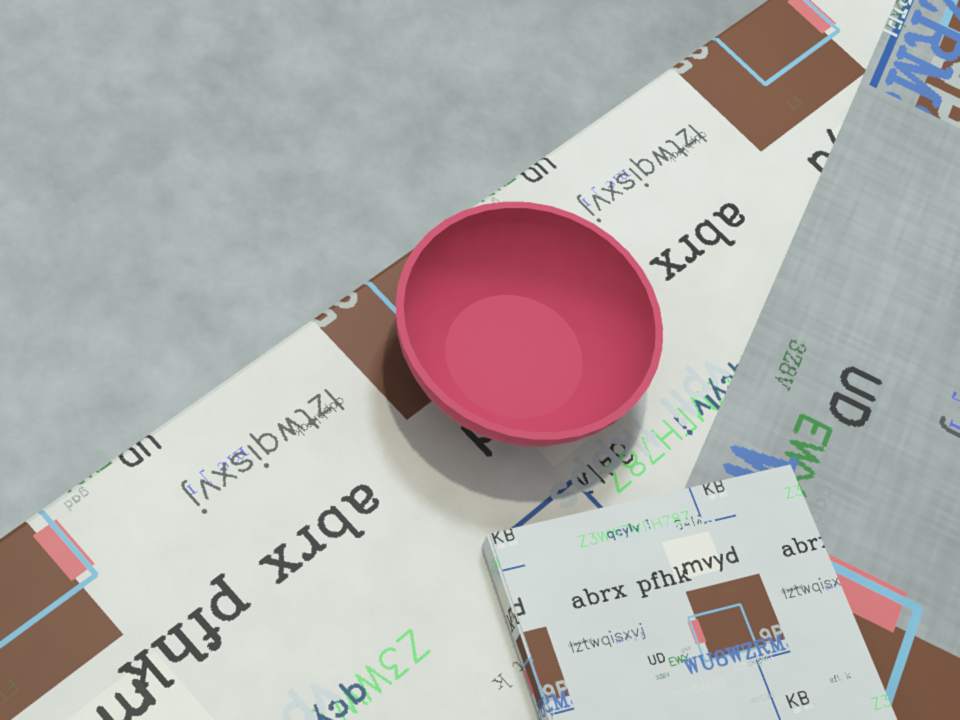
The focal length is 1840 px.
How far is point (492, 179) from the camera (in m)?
1.850
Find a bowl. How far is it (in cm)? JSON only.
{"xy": [528, 323], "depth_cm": 73.4}
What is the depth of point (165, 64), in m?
1.842
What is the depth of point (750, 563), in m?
0.693
